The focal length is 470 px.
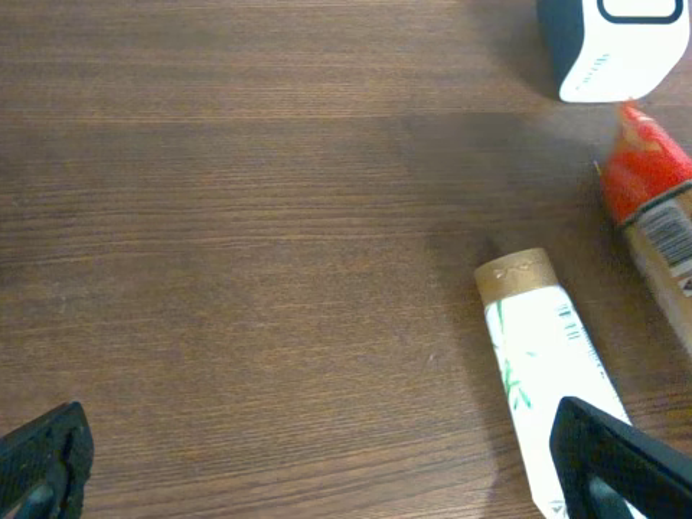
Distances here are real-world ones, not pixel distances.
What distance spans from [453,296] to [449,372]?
0.176 feet

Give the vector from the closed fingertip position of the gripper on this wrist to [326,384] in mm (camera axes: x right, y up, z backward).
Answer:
(-7, -46, -204)

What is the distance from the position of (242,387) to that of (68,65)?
290 millimetres

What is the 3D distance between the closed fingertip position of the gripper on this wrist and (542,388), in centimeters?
21.7

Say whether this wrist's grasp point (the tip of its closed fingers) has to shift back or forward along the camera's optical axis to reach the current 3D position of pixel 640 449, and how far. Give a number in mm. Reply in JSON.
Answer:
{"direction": "back", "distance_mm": 21}

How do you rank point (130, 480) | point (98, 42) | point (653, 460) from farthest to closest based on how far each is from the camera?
point (98, 42) → point (130, 480) → point (653, 460)

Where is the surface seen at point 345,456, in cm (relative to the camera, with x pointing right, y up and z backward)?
(-0.1, -12.0, -28.5)

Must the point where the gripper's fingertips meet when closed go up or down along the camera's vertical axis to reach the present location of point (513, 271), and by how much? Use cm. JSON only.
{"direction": "up", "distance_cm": 2.6}

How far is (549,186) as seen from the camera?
0.379m

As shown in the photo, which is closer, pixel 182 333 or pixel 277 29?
pixel 182 333

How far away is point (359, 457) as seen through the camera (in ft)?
0.938

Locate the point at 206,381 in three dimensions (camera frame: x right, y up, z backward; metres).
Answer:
(-0.087, -0.076, -0.290)

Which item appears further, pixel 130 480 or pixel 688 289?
pixel 688 289

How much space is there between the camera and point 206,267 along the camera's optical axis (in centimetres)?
31.7

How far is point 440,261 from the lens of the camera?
0.342 m

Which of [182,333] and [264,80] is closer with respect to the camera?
[182,333]

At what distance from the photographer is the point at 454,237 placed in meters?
0.351

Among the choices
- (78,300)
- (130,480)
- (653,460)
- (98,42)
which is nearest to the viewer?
(653,460)

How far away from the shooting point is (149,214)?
0.325m

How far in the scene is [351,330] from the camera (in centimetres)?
31.4

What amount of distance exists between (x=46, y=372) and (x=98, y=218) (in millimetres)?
107

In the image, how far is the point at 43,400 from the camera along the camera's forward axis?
27.2cm

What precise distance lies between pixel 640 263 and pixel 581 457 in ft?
0.971

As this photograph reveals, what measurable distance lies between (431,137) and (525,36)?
0.504 feet

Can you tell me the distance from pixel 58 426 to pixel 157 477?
0.216 m

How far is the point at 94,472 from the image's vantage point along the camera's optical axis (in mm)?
262

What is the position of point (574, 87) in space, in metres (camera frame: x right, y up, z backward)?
(0.190, 0.144, -0.397)
